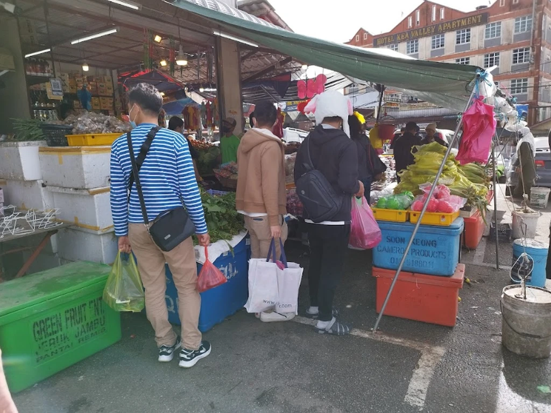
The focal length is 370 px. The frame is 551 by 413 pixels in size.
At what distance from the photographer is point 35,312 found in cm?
262

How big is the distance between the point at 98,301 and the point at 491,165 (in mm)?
7005

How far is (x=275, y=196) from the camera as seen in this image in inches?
128

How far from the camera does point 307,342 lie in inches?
127

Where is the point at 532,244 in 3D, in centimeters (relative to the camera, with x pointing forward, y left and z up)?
(423, -298, -44)

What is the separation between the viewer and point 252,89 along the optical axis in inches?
478

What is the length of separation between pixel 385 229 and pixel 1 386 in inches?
123

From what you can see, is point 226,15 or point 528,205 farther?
point 528,205

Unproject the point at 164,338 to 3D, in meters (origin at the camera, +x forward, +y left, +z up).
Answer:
(2.97, 0.90, -1.08)

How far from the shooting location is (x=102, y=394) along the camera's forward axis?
2.62 m

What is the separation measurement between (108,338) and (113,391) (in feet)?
2.08

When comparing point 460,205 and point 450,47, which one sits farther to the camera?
point 450,47

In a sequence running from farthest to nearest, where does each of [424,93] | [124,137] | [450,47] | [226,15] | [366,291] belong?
[450,47] → [424,93] → [366,291] → [226,15] → [124,137]

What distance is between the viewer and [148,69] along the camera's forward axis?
6.74 meters

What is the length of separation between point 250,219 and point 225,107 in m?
4.60

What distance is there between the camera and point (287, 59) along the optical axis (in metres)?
9.27

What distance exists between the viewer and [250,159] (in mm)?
3352

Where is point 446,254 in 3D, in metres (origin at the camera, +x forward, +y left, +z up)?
(3.33, -1.56, -0.44)

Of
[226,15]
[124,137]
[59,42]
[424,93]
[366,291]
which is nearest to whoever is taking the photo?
[124,137]

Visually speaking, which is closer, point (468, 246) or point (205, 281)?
point (205, 281)

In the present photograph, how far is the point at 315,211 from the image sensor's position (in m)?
3.08

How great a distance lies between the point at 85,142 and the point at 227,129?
3.70 metres

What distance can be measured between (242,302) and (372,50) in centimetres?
293
